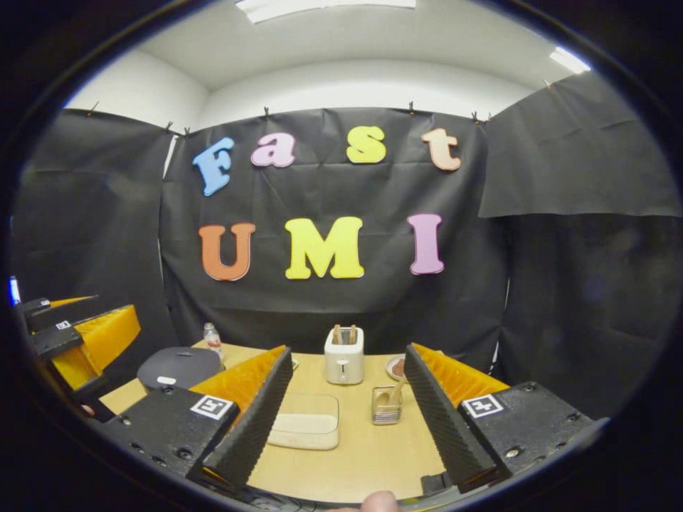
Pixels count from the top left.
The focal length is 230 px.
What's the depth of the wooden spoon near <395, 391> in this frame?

It's about 479 millimetres away.

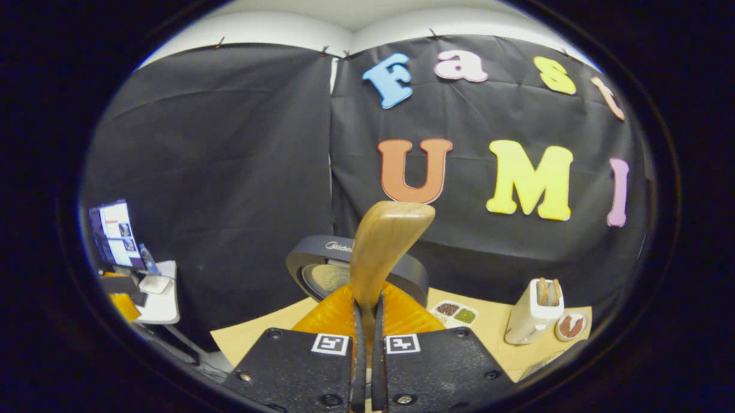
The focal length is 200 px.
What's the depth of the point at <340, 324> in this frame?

It's about 83 millimetres away.

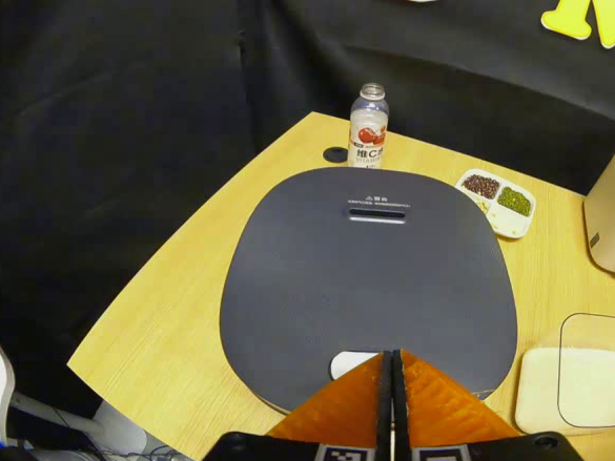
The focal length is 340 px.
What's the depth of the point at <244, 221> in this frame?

It's about 516 millimetres away.

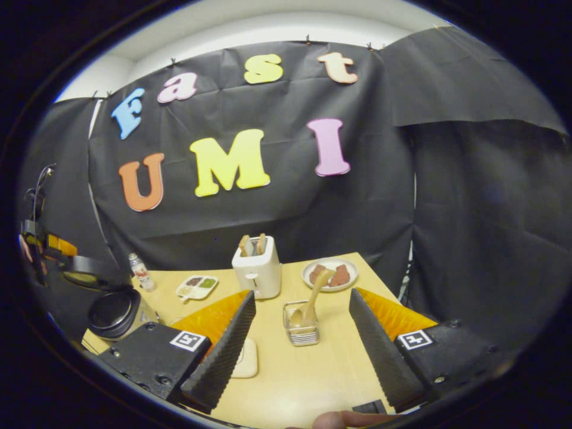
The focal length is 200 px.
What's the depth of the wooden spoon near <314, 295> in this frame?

It's about 390 millimetres away.

